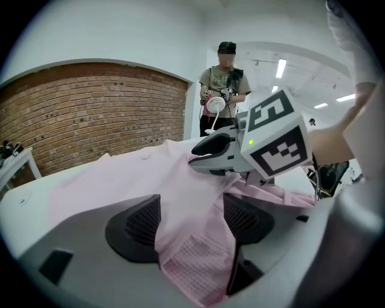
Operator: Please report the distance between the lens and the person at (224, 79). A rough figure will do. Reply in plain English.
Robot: The range from the camera to the person at (224, 79) is 77 cm.
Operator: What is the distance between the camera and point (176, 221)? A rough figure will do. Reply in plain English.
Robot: Along the camera's viewing axis, point (176, 221) is 11 cm out.
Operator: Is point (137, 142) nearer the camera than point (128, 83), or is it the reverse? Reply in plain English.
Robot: Comparing how far point (137, 142) and point (128, 83) are from the camera, the nearer is point (128, 83).
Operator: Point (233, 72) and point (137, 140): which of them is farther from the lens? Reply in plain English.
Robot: Checking point (233, 72) against point (137, 140), the farther from the camera turns out to be point (137, 140).
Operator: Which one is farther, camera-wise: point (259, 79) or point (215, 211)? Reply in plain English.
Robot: In terms of distance to the camera, between point (259, 79) and point (215, 211) the larger belongs to point (259, 79).
